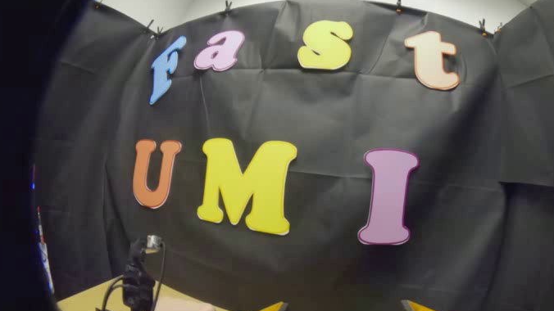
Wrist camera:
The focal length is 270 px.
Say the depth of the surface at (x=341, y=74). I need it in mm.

about 879 millimeters

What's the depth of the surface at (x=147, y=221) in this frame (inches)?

about 41.2 inches

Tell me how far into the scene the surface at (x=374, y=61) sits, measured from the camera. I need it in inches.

about 34.6 inches

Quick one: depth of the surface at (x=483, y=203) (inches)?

about 27.9 inches

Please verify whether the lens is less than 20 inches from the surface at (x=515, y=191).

no

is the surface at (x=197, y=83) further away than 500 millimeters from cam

yes

